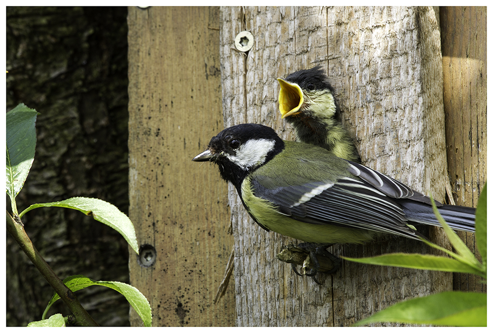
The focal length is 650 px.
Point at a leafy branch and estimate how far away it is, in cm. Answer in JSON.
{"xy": [81, 204], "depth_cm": 26.3}
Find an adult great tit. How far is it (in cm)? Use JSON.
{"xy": [320, 191], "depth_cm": 30.3}
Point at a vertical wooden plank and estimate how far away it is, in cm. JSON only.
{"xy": [170, 167], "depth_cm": 37.7}
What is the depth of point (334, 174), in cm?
30.5
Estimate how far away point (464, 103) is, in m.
0.313
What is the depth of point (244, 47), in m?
0.350
